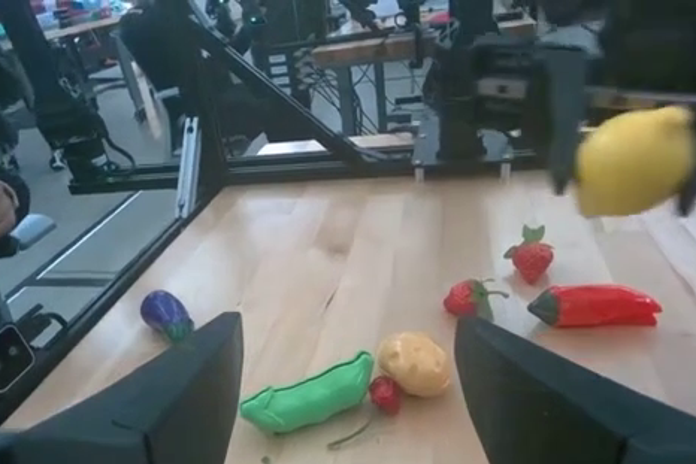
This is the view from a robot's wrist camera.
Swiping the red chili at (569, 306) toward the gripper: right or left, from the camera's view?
left
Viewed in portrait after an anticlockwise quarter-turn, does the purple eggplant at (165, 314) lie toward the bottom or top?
bottom
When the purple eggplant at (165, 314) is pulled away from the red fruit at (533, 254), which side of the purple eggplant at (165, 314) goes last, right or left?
right
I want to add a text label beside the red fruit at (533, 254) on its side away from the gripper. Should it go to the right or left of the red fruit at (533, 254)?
right
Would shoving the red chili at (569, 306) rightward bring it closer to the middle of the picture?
no
